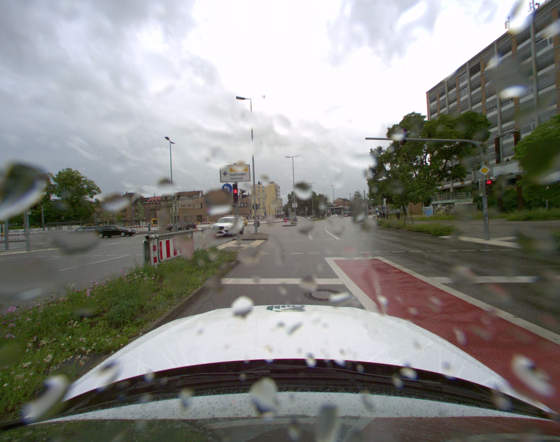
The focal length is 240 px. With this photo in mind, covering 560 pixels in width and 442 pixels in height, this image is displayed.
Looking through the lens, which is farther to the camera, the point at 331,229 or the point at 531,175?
the point at 331,229

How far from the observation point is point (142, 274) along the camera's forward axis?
5.73 metres

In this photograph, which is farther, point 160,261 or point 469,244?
point 469,244

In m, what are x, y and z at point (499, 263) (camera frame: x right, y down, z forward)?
(6.43, 1.24, 6.85)

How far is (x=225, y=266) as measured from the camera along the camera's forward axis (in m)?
6.95

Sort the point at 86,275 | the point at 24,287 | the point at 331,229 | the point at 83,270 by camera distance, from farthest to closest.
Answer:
the point at 331,229 > the point at 83,270 > the point at 86,275 > the point at 24,287

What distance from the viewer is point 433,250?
386 inches

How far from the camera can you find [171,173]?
31879 millimetres

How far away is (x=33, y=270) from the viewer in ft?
25.5

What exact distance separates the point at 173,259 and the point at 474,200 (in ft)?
126

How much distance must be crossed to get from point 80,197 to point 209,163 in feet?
288

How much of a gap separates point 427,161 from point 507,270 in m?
48.1

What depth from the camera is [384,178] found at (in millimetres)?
46722

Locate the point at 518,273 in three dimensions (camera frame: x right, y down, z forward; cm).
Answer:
(580, 125, 569)

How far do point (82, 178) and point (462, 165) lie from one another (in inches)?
4082

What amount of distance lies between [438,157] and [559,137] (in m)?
31.1

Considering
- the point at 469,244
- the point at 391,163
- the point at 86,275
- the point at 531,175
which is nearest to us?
the point at 86,275

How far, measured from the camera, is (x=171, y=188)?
31.8 meters

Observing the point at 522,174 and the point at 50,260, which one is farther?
the point at 522,174

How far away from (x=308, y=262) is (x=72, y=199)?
9380cm

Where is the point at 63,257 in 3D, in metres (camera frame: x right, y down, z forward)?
(-9.67, 1.62, 10.68)

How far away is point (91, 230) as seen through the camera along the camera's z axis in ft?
108

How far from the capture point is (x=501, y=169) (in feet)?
101
